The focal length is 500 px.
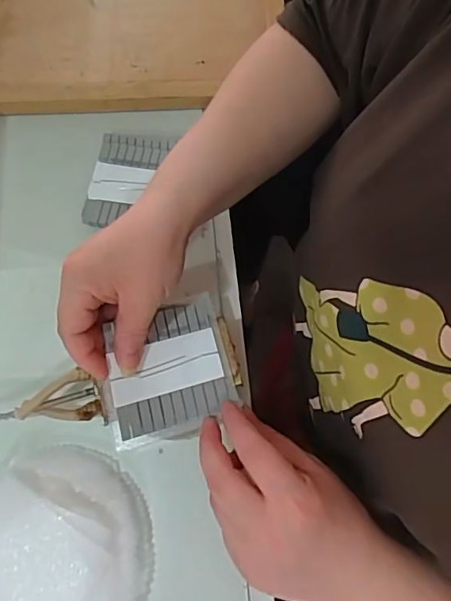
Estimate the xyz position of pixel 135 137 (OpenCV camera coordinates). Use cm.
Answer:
(-8.5, -15.2, 44.9)

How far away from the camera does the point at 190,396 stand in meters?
0.365

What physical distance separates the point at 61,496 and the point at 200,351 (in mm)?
135

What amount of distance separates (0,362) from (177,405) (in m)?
0.162

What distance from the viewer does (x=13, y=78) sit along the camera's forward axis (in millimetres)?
481

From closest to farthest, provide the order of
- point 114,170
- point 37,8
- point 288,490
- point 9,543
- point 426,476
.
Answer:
point 426,476 → point 288,490 → point 9,543 → point 114,170 → point 37,8

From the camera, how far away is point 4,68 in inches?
19.26

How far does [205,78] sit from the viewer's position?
46.7 cm

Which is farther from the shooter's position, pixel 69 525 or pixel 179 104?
pixel 179 104

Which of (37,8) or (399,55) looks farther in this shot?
(37,8)

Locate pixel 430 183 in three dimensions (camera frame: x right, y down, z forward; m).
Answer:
(0.104, -0.060, 0.248)

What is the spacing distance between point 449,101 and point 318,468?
0.236 meters

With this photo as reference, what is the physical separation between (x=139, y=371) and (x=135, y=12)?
1.295 feet

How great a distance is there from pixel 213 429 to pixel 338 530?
92mm

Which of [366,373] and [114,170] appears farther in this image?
[114,170]

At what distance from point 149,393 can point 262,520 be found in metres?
0.107

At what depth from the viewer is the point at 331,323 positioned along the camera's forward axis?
1.076 ft

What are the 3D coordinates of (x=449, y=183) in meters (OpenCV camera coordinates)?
(0.109, -0.058, 0.239)

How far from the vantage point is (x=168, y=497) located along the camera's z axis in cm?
39.5

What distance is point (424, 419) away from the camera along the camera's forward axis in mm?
270

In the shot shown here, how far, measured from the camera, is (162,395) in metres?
0.364

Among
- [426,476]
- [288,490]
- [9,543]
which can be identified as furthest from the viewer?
[9,543]

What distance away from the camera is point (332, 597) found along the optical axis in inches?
12.93
